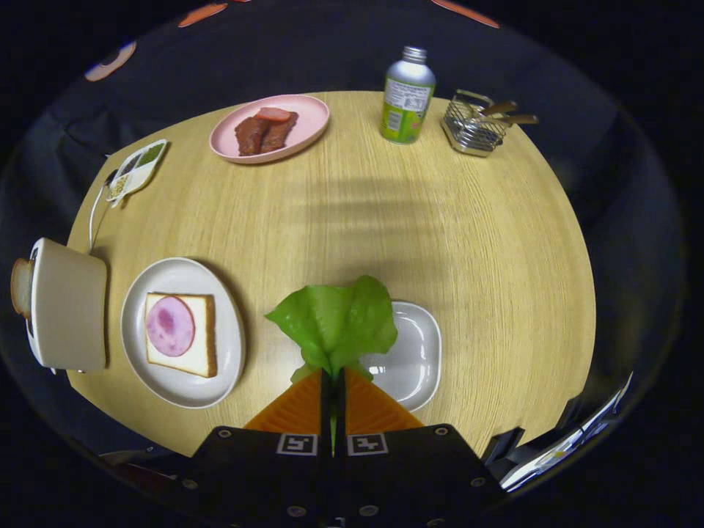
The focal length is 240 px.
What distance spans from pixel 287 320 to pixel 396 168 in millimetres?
276

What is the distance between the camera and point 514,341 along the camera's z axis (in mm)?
235

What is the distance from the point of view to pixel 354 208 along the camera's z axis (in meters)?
0.288

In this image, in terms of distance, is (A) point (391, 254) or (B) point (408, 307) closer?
(B) point (408, 307)

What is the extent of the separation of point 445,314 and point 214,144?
1.470 feet

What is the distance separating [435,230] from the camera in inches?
11.01

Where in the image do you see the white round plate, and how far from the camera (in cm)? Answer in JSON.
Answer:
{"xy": [224, 367], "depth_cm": 22.2}

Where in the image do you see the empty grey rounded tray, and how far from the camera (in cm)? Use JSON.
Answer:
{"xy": [419, 352], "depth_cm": 23.4}

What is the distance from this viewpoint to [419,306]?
0.246 metres

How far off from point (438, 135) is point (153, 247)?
20.14 inches

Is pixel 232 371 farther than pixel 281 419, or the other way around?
pixel 232 371

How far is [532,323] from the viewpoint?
24.1 cm

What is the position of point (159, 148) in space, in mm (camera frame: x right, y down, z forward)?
(-403, -295, 330)

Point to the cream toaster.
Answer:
(67,304)

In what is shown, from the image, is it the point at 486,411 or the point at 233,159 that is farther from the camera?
the point at 233,159

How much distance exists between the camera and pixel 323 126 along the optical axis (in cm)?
31.0

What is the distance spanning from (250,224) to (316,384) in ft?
0.793

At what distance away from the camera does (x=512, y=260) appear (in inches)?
10.54

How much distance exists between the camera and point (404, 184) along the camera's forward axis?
11.89 inches

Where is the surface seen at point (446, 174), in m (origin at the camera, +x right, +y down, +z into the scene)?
(0.139, -0.151, 0.311)
